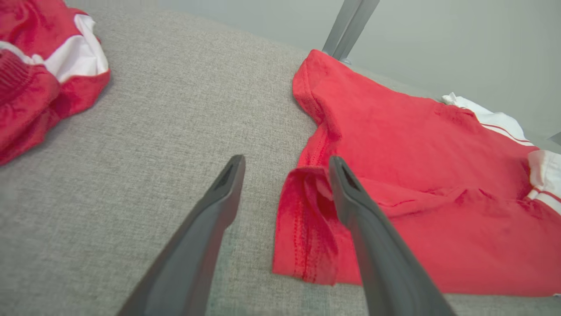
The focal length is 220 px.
closer to camera (the surface at 355,96 vs the bunched hem seen at 307,219): The bunched hem seen at 307,219.
depth reading for the surface at 217,296: 11 centimetres.
farther from lens, the surface at 409,202 or the surface at 428,184: The surface at 428,184.
distance camera to the surface at 419,190: 18 centimetres.
sensor-to-surface at 351,35 distance: 56 centimetres.
